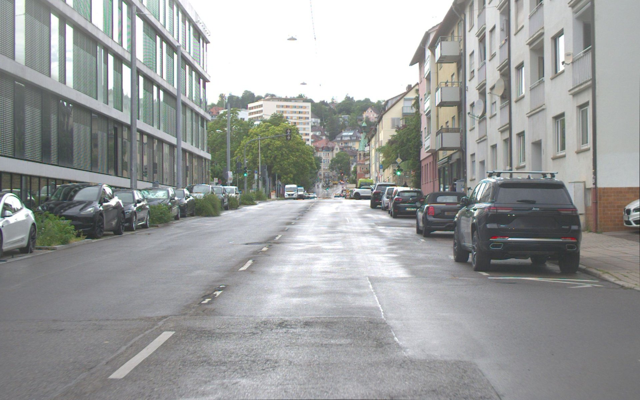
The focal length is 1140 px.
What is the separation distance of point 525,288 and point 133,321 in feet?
25.3

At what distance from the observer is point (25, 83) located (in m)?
43.3

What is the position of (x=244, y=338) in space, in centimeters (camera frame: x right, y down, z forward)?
(-79, 154, 1238)

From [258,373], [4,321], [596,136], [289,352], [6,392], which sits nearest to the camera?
[6,392]

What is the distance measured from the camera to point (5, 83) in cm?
4081

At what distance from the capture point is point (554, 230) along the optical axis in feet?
67.5

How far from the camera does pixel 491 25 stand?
191 feet

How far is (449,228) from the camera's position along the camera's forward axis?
118 ft

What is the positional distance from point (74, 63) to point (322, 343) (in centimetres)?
4135

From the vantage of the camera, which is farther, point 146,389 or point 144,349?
point 144,349

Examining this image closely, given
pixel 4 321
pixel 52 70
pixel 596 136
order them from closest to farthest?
pixel 4 321 → pixel 596 136 → pixel 52 70

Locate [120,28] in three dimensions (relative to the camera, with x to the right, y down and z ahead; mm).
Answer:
(-10587, -8950, 61409)

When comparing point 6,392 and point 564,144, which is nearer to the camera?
point 6,392

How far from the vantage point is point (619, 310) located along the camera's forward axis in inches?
624

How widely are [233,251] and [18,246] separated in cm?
559

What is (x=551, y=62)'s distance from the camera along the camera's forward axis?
43.9 meters

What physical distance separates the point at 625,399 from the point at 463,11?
6037cm

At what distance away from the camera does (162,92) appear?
74751 millimetres

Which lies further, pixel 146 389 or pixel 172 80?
pixel 172 80

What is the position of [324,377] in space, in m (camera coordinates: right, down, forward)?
(0.06, 1.57, 9.95)

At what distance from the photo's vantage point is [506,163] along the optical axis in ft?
180

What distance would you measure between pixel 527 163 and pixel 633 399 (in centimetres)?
3870

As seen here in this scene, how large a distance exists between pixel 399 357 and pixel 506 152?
44.3m
